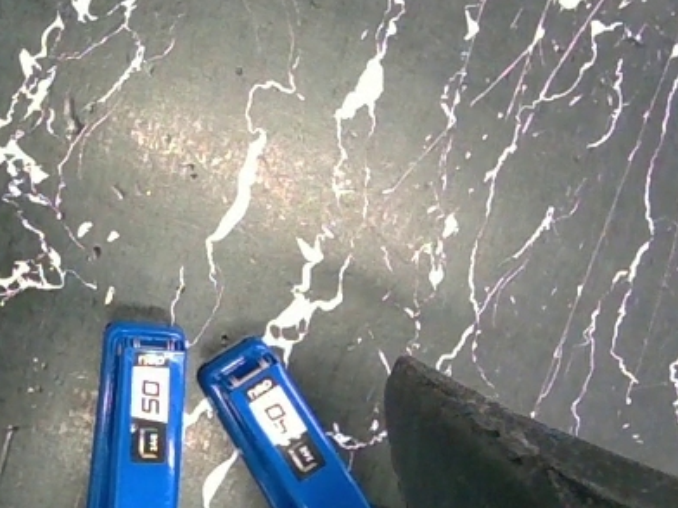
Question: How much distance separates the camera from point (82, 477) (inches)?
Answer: Approximately 11.5 inches.

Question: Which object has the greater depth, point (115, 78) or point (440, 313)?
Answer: Point (440, 313) is more distant.

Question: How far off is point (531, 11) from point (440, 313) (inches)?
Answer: Close to 5.2 inches.

